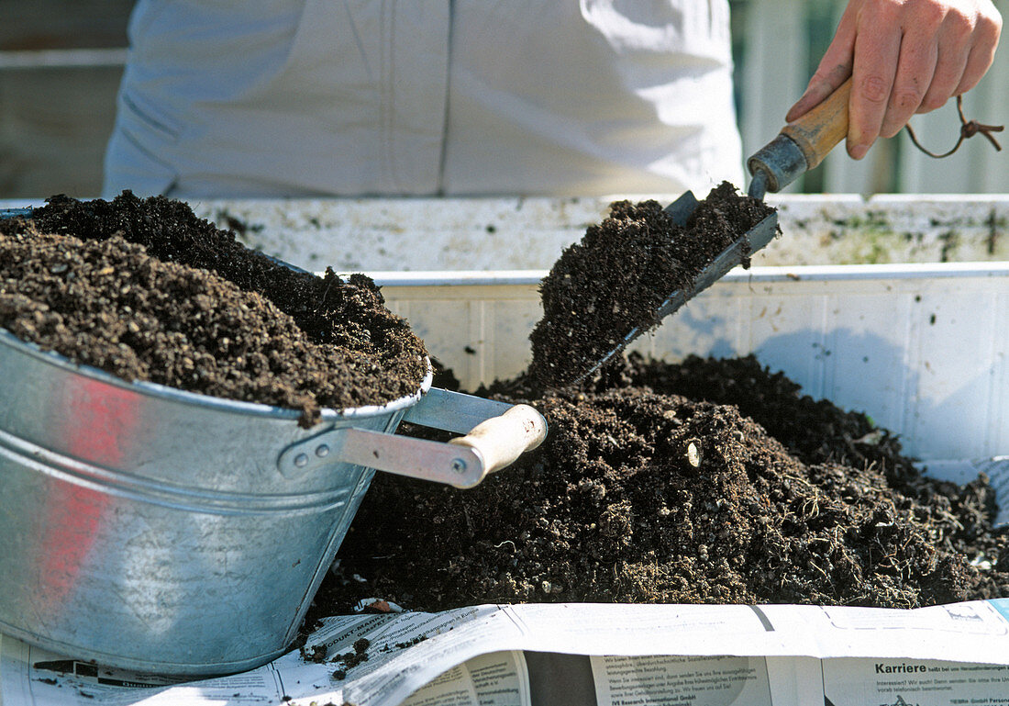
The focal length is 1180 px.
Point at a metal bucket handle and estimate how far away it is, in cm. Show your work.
Location: (423, 454)
Edges: (278, 459), (546, 429)
Apparent size = √((546 - 278)² + (459 - 429)²) = 270 px
Physical size ≈ 11.9 cm
Depth = focal length × physical size / apparent size = 1180 × 11.9 / 270 = 52.0 cm
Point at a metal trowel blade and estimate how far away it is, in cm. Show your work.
Location: (705, 274)
Edges: (574, 381), (776, 211)
Apparent size = √((776 - 574)² + (381 - 211)²) = 264 px
Physical size ≈ 15.3 cm
Depth = focal length × physical size / apparent size = 1180 × 15.3 / 264 = 68.4 cm
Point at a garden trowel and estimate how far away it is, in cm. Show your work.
Location: (766, 179)
Edges: (582, 379), (850, 82)
Apparent size = √((850 - 582)² + (379 - 82)²) = 400 px
Physical size ≈ 23.9 cm
Depth = focal length × physical size / apparent size = 1180 × 23.9 / 400 = 70.5 cm
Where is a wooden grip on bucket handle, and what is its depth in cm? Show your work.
Location: (505, 436)
Edges: (449, 442), (544, 421)
Apparent size = √((544 - 449)² + (442 - 421)²) = 97 px
Physical size ≈ 4.4 cm
Depth = focal length × physical size / apparent size = 1180 × 4.4 / 97 = 53.5 cm
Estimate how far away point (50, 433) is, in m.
0.50
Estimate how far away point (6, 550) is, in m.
0.52
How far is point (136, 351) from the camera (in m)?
0.50
